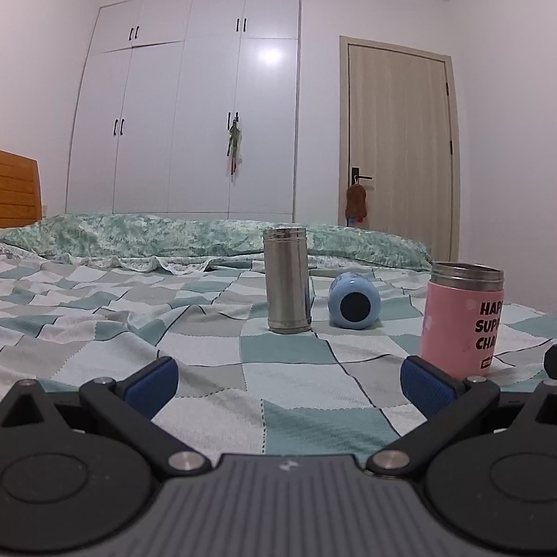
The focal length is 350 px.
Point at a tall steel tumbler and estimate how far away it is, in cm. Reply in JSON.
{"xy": [285, 246], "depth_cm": 46.6}
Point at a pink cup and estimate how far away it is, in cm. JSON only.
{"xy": [464, 295], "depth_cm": 28.1}
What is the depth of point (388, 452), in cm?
6.3
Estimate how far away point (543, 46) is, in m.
1.19
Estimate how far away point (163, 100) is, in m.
2.08
